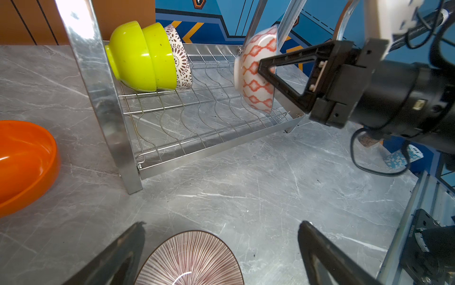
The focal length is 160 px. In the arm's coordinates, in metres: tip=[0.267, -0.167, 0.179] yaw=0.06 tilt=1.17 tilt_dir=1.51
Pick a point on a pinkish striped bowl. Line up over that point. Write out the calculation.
Pinkish striped bowl: at (192, 259)
Where the gripper would land: (191, 254)
Gap right in the picture ≈ 0.004 m
Gap up in the picture ≈ -0.004 m
Picture right, in the arm's axes = (cos(yaw), sin(yaw)) = (cos(0.06), sin(0.06)) = (0.998, 0.060)
Picture up, in the arm's axes = (-sin(yaw), cos(yaw)) = (-0.060, 0.998)
Move = gap right × picture right + gap up × picture up = 0.004 × (0.998, 0.060) + (-0.004) × (-0.060, 0.998) = (0.004, -0.004) m
Goal = tip + move = (0.267, -0.167) + (0.004, -0.004) = (0.271, -0.171) m
Distance to move = √(0.004² + (-0.004)²) = 0.006 m
Lined up to begin with (within 0.02 m)? 0.006 < 0.02, so yes
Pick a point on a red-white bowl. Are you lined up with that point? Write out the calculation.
Red-white bowl: at (256, 71)
Where the gripper would land: (191, 254)
Gap right in the picture ≈ 0.044 m
Gap up in the picture ≈ 0.178 m
Picture right, in the arm's axes = (cos(yaw), sin(yaw)) = (cos(0.06), sin(0.06)) = (0.998, 0.060)
Picture up, in the arm's axes = (-sin(yaw), cos(yaw)) = (-0.060, 0.998)
Move = gap right × picture right + gap up × picture up = 0.044 × (0.998, 0.060) + 0.178 × (-0.060, 0.998) = (0.033, 0.180) m
Goal = tip + move = (0.267, -0.167) + (0.033, 0.180) = (0.300, 0.013) m
Distance to move = √(0.033² + 0.180²) = 0.183 m
Lined up (within 0.02 m)? 0.183 ≥ 0.02, so no
